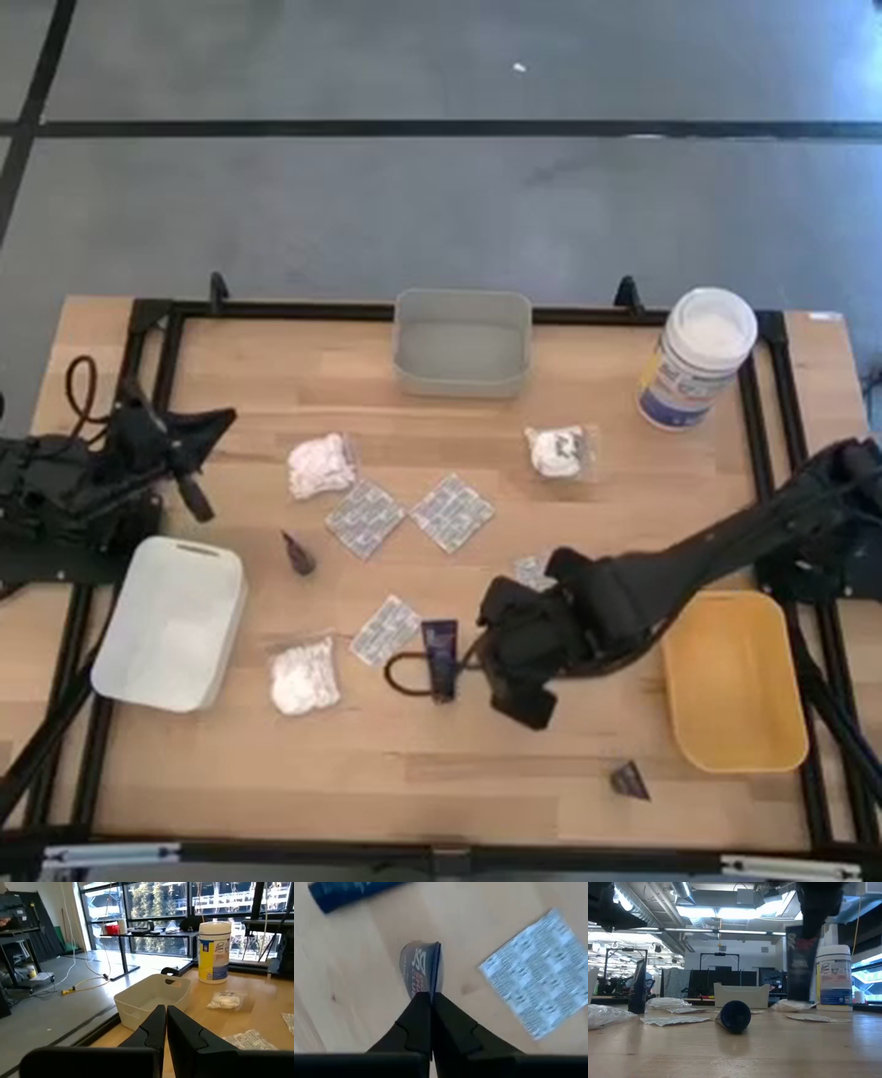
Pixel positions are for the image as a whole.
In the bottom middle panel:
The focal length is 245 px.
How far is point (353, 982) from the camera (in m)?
0.23
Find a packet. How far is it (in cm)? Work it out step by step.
Location: (544, 971)
Opposite edges: (515, 936), (575, 1012)
Apparent size = sqrt((575 - 515)**2 + (1012 - 936)**2) = 97 px
Actual size ~ 8.9 cm
Depth = focal length * actual size / apparent size = 245 * 8.9 / 97 = 22.5 cm
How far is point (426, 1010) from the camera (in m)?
0.09
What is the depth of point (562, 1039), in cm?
22.3
